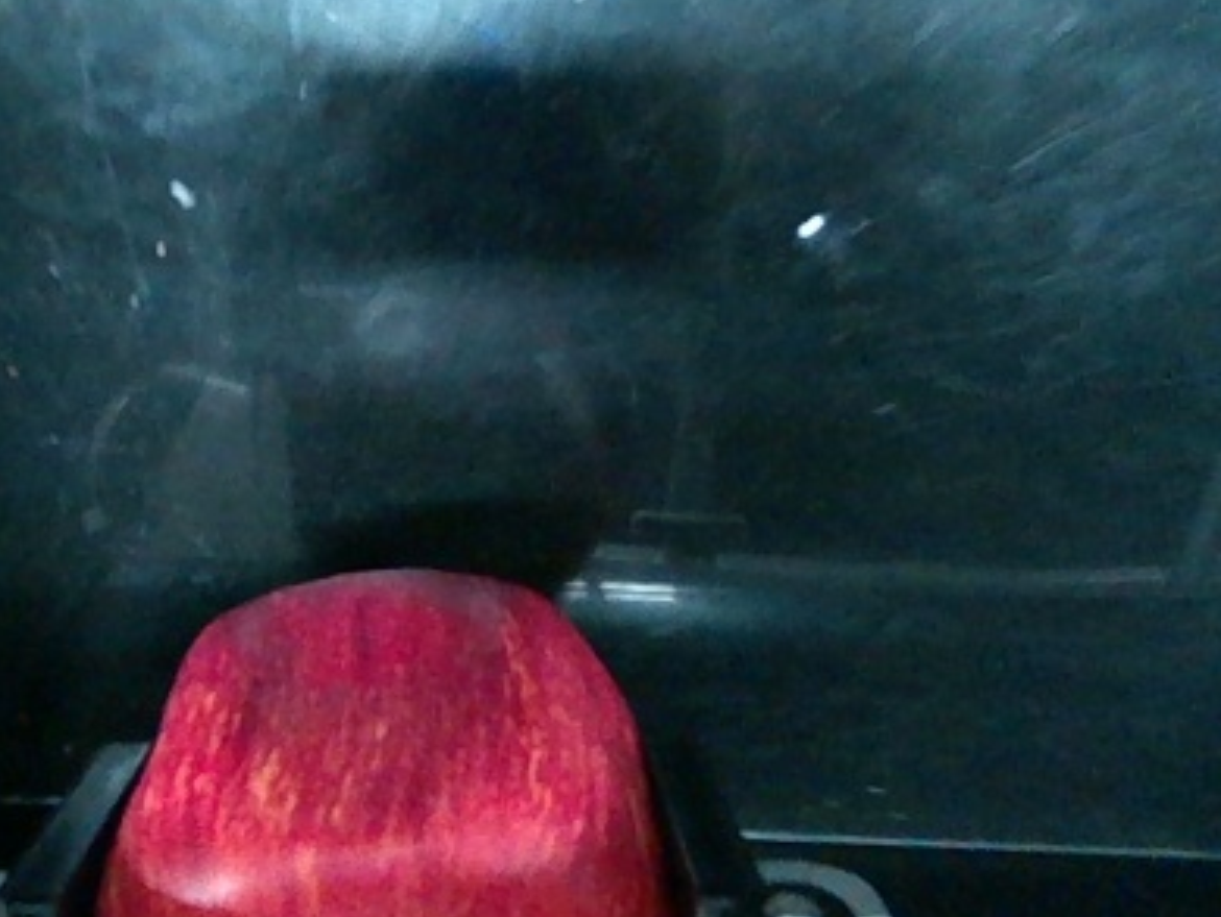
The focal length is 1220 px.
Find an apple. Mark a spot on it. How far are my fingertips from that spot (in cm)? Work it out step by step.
Where the fingertips would meet: at (403, 794), depth ≈ 16.4 cm
Apple: at (389, 852), depth ≈ 11.5 cm
Ahead = object depth − fingertip depth = 11.5 − 16.4 = -4.9 cm
Right of the fingertips ≈ 0.2 cm
Down from the fingertips ≈ -1.3 cm
Total distance = √(ahead² + right² + down²) = √((-4.9)² + 0.2² + (-1.3)²) = 5.1 cm
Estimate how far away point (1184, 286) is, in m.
0.177
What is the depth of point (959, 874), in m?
0.208
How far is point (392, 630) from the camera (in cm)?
14.5
